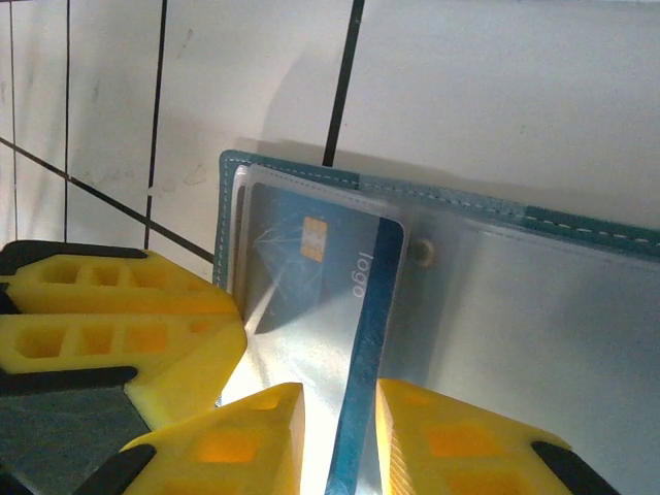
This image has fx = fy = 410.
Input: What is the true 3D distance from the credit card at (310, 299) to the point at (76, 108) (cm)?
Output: 20.0 cm
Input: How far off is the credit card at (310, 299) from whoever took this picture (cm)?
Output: 11.6 cm
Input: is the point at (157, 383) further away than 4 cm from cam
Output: Yes
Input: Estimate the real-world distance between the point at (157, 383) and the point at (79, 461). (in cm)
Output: 2.7 cm
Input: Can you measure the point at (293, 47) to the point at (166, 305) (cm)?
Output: 8.8 cm
